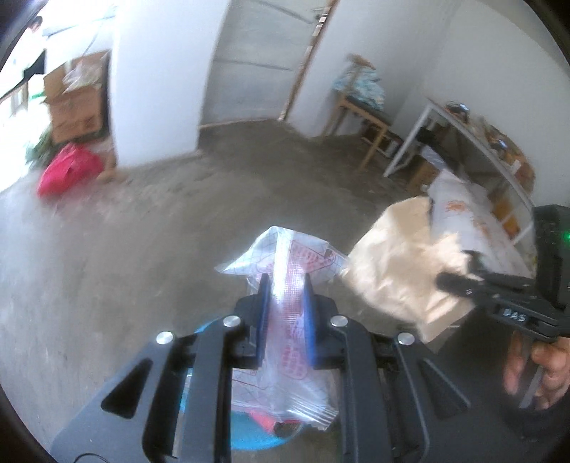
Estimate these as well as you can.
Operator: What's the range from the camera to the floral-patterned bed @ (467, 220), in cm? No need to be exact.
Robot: 44 cm from the camera.
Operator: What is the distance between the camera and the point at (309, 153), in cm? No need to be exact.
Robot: Approximately 137 cm.
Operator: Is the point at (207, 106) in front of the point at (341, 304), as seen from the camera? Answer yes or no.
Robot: no
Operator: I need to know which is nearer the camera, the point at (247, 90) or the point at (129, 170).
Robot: The point at (129, 170) is the nearer one.
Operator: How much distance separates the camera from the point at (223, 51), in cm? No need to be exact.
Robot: I'd estimate 88 cm.
